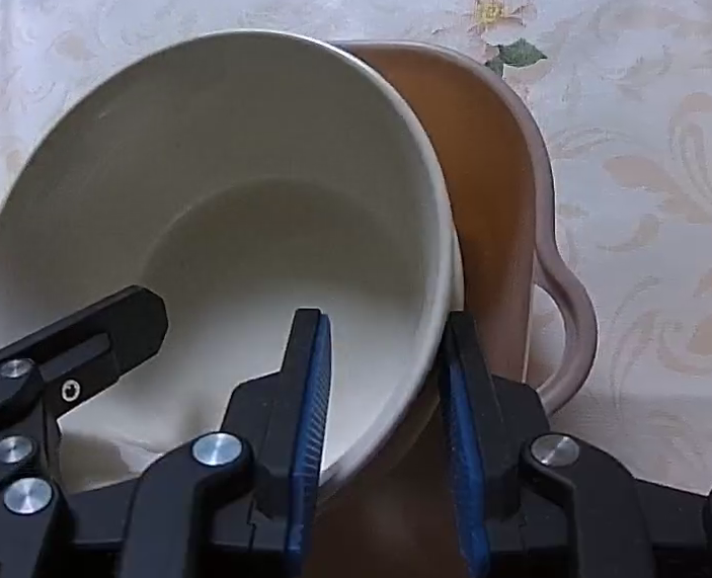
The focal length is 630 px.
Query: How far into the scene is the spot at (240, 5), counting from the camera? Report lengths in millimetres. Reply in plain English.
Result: The camera sees the spot at (240, 5) at a depth of 251 millimetres.
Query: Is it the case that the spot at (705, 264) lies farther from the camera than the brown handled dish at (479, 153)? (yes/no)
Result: Yes.
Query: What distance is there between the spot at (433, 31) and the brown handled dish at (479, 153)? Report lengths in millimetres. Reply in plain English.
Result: From the spot at (433, 31) to the brown handled dish at (479, 153) it is 100 millimetres.
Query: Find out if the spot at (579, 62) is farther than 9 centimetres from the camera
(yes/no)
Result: Yes.
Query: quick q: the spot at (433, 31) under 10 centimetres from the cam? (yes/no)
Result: No.
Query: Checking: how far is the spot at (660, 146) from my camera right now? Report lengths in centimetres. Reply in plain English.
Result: Measured from the camera, the spot at (660, 146) is 17.7 centimetres away.
